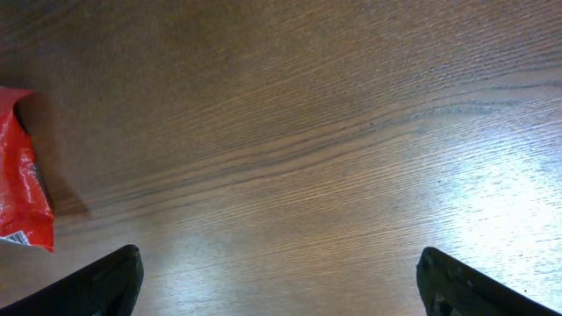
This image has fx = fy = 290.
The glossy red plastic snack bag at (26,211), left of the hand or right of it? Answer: left
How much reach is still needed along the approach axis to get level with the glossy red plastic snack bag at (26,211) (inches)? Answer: 6.1
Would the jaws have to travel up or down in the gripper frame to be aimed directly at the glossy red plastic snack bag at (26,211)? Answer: down
